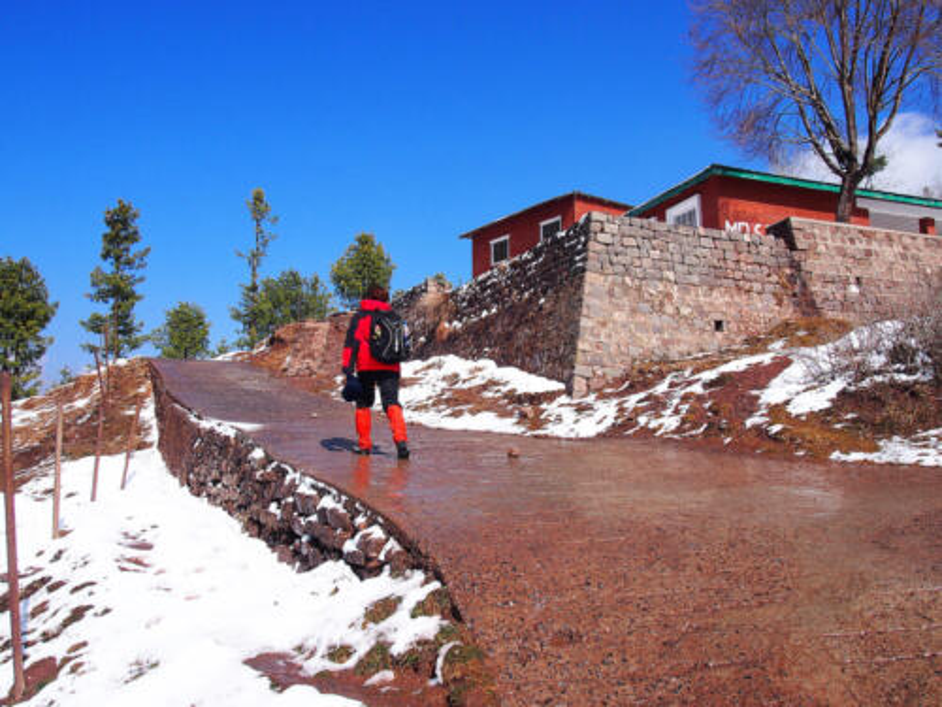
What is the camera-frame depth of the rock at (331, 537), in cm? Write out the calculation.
Opposite edges: (314, 526), (347, 540)
Real size across the view: about 22.3 cm
Size in pixels = sqrt((347 - 314)^2 + (540 - 526)^2) = 36 px
Focal length: about 610 px
Distance from the camera = focal length * real size / size in pixels = 610 * 22.3 / 36 = 377.9 cm
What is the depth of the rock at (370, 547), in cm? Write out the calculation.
Opposite edges: (357, 543), (386, 543)
Real size across the view: about 16.3 cm
Size in pixels = 386 - 357 = 29 px
Distance from the camera = focal length * real size / size in pixels = 610 * 16.3 / 29 = 342.9 cm
